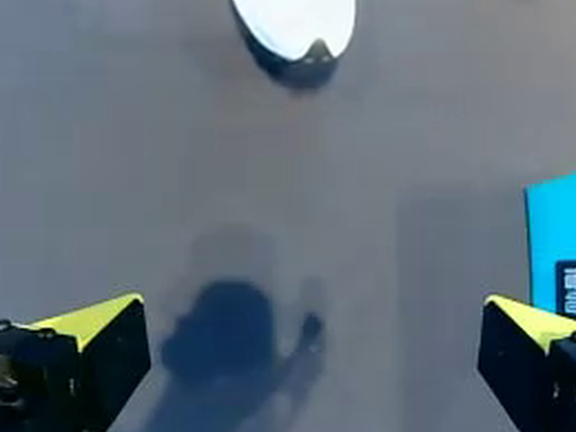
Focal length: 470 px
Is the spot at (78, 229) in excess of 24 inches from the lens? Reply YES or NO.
NO
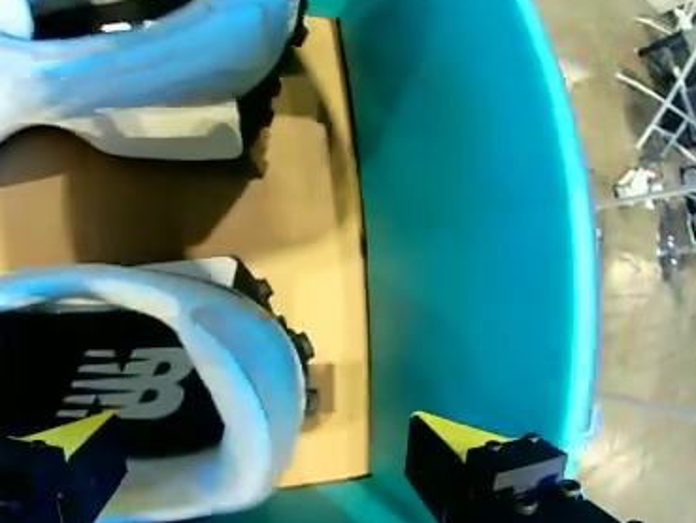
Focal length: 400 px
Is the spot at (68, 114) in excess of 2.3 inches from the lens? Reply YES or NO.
YES
